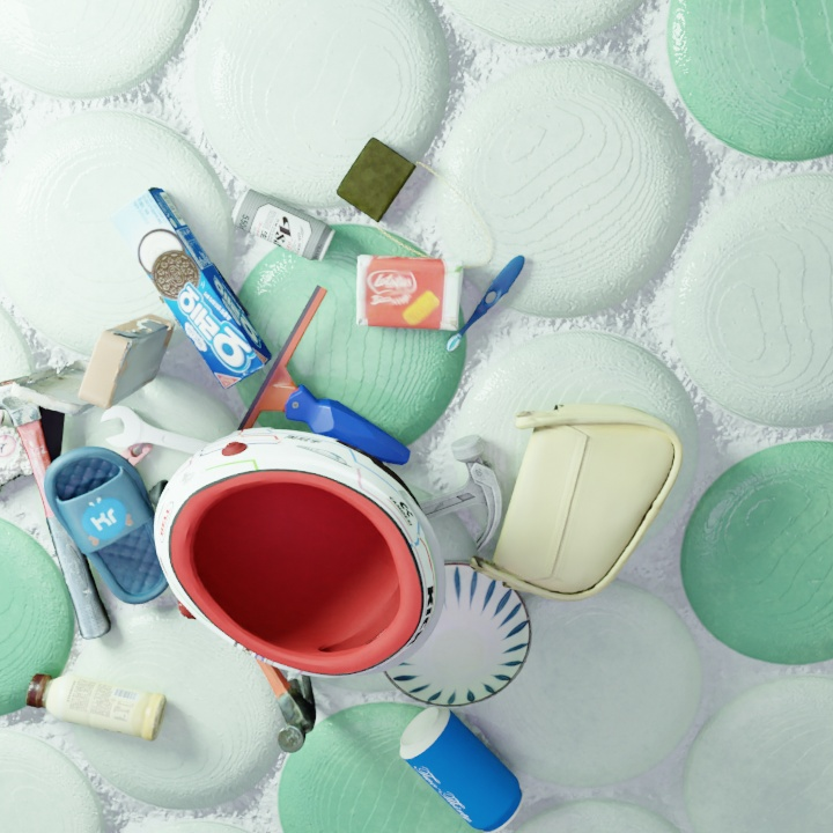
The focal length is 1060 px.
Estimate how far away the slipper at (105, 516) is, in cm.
120.5
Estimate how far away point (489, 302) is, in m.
1.154
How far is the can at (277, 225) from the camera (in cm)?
114.4
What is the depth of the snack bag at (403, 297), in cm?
115.2
